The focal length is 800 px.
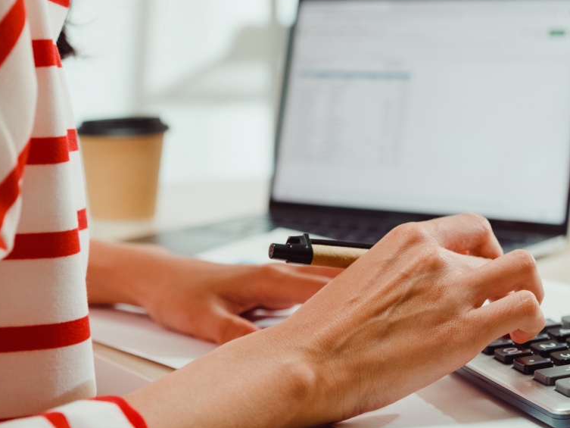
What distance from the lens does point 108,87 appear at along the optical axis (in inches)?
77.0

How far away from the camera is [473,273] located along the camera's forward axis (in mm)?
431

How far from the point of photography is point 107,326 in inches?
24.1

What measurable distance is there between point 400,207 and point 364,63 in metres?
0.18

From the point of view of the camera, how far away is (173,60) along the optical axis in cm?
207

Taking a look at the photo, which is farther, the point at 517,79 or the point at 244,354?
the point at 517,79

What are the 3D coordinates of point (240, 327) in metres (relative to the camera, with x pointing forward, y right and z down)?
(0.53, -0.03, 0.07)

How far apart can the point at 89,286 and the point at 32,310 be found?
279 millimetres

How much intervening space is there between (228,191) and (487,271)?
2.70ft

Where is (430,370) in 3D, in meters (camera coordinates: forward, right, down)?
(0.41, 0.08, 0.08)

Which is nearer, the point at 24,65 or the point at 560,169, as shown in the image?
the point at 24,65

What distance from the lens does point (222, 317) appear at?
55cm

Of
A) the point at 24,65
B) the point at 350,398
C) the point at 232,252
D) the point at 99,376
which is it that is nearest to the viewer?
the point at 24,65

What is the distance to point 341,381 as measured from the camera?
1.31 feet

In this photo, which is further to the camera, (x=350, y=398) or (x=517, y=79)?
(x=517, y=79)

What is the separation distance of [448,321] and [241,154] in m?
1.88

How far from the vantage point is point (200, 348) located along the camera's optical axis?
55 cm

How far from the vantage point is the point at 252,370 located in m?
0.40

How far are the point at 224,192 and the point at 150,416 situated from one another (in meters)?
0.86

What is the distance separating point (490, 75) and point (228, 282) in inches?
17.1

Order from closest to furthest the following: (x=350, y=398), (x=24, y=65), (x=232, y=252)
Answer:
(x=24, y=65) → (x=350, y=398) → (x=232, y=252)

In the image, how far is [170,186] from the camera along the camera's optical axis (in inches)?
49.8

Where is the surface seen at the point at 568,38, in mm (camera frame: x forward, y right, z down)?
(834, 304, -190)
